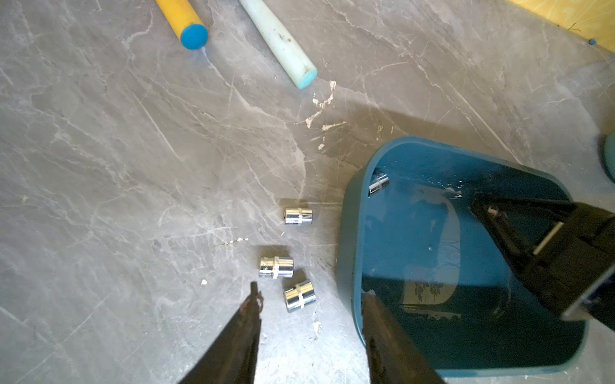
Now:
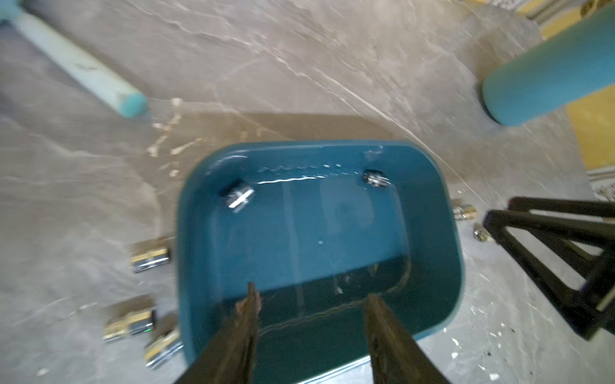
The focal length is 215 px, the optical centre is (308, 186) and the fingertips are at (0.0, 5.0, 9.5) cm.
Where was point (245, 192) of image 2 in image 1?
[382, 180]
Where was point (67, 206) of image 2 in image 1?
[241, 150]
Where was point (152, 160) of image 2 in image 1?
[306, 130]
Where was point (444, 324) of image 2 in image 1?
[555, 369]
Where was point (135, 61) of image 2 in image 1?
[308, 41]
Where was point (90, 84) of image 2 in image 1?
[283, 53]
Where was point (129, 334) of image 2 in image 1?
[277, 275]
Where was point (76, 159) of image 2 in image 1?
[253, 113]
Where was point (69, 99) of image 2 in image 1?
[257, 62]
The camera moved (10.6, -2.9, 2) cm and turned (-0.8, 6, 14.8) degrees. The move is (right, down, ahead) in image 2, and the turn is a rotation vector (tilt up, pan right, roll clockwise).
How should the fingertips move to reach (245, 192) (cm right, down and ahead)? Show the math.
Same point in image 1: (382, 180)
Lens distortion: small
Corrected for the turn = (382, 180) rotated by (0.8, -6, -14.8) degrees = (354, 162)
Parallax in x = 354 - 245 = 109 px
Pixels from centre = 354 - 308 = 46 px
Depth = (focal length * move right - pixels from centre * move ahead) / parallax = (215 * 10.6 - 46 * 2) / 109 = (2279 - 92) / 109 = 2187 / 109 = 20.1 cm
Right of the camera = (x - centre x) * depth / focal length = (245 - 308) * 20.1 / 215 = -5.9 cm
Down from the camera = (y - centre y) * depth / focal length = (192 - 186) * 20.1 / 215 = 0.6 cm
Offset = (right, down, depth) - fingertips = (-5.9, 0.6, 20.1) - (0.0, 5.0, 9.5) = (-5.9, -4.4, 10.6) cm
Between the fingers? no
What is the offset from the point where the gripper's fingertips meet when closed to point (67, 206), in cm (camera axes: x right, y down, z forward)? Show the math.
Same point in image 1: (241, 150)
Lens distortion: small
Corrected for the turn = (241, 150) rotated by (0.8, -6, -14.8) degrees = (208, 167)
Parallax in x = 208 - 67 = 141 px
Pixels from centre = 208 - 308 = -100 px
Depth = (focal length * move right - pixels from centre * move ahead) / parallax = (215 * 10.6 - (-100) * 2) / 141 = (2279 - (-200)) / 141 = 2479 / 141 = 17.6 cm
Right of the camera ≈ -19.8 cm
Down from the camera ≈ 1.5 cm
Offset = (right, down, depth) - fingertips = (-19.8, 1.5, 17.6) - (0.0, 5.0, 9.5) = (-19.8, -3.5, 8.1) cm
Between the fingers? no
